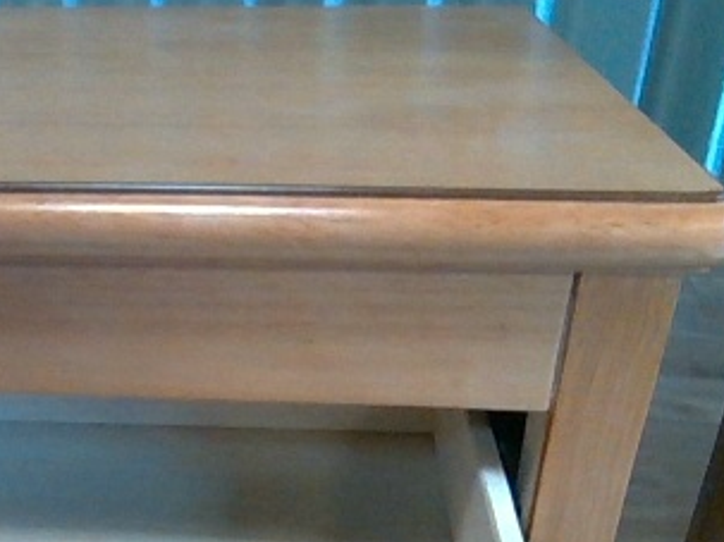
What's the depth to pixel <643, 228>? 339 mm from the camera.
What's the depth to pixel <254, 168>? 352 mm from the camera.
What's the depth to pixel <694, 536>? 861 mm from the camera.
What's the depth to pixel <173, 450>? 519 mm from the camera.
